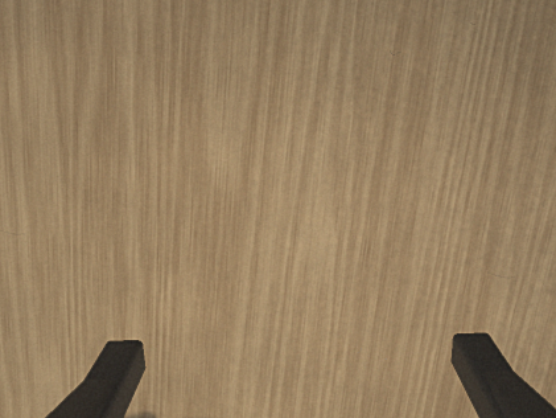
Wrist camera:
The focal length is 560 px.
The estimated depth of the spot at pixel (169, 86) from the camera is 0.280 m.
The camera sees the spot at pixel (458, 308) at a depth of 0.314 m.
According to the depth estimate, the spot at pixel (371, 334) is 0.319 m from the camera.
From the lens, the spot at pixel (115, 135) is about 0.288 m away.
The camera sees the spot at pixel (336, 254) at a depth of 0.305 m.
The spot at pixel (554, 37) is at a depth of 0.271 m.
